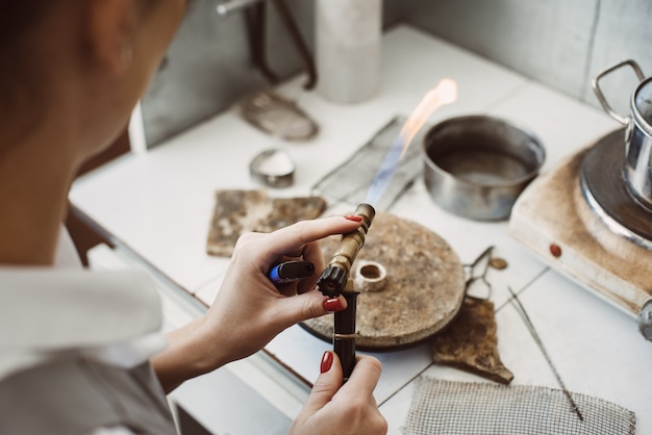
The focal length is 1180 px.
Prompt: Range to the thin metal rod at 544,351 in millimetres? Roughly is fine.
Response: ~1155 mm

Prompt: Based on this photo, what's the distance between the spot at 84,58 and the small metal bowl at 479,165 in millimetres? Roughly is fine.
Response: ~618 mm

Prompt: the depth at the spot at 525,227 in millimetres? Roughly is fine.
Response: ~1220 mm

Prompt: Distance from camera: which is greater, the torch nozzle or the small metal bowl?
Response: The small metal bowl

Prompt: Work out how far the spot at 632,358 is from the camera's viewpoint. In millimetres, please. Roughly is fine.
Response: ~1153 mm

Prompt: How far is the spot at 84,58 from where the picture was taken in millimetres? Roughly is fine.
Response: ~844 mm

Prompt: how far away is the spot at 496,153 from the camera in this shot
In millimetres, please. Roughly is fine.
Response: ~1359 mm

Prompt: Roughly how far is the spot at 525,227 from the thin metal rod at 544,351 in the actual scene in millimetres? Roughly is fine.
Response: ~137 mm

